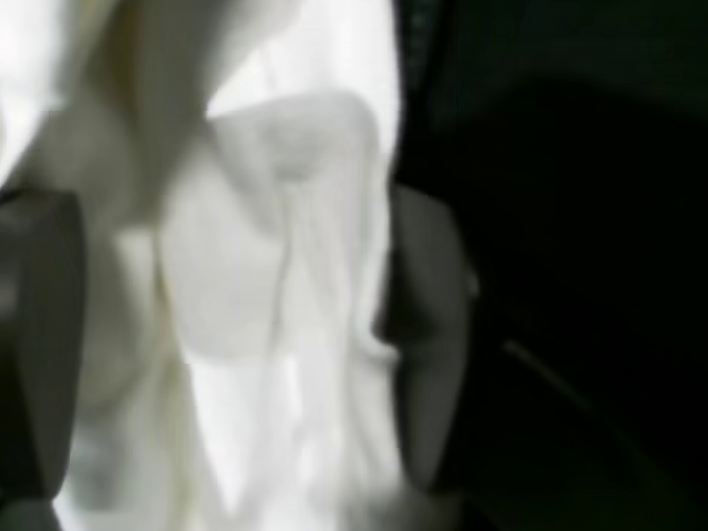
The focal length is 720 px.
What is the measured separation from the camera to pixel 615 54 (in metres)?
0.094

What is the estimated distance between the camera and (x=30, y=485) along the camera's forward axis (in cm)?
8.0

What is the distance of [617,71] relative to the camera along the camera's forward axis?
94 millimetres

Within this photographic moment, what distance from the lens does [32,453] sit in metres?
0.079
